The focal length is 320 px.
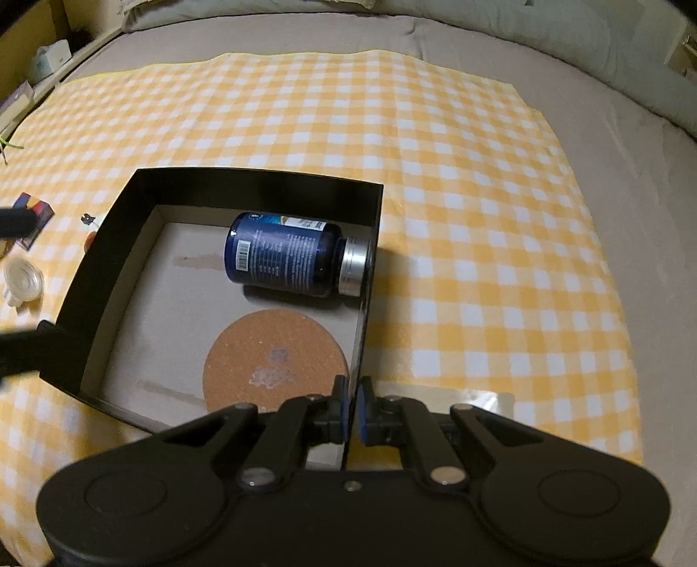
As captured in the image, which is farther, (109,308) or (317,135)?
(317,135)

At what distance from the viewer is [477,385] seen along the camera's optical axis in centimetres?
22.1

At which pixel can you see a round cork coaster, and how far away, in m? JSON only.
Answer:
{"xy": [275, 362], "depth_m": 0.209}

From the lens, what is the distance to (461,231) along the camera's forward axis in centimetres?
28.0

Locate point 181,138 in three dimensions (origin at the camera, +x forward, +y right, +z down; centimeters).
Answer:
(32.1, -21.5, -20.3)

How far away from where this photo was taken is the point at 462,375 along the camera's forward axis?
0.22 meters

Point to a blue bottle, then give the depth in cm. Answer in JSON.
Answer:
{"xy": [283, 255], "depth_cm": 19.8}

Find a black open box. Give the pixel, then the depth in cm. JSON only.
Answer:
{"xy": [257, 181], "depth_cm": 21.4}

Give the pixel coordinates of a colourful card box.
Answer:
(43, 215)

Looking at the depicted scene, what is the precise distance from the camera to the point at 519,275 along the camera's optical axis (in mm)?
265

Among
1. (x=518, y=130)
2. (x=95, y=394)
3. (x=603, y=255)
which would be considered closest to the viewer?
(x=95, y=394)

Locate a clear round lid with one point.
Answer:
(22, 281)

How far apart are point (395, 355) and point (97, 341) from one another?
0.23m

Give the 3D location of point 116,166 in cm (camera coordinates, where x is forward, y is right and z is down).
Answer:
(29.9, -30.1, -17.1)

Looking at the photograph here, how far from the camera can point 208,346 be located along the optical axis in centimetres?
21.7

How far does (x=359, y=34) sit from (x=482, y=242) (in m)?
0.55

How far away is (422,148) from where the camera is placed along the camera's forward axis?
324mm

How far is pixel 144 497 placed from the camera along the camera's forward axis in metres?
0.04

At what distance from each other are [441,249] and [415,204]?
0.05 meters

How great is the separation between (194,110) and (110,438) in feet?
1.32

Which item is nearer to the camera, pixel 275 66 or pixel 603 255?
pixel 603 255

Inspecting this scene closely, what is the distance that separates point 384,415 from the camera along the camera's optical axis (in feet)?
0.31
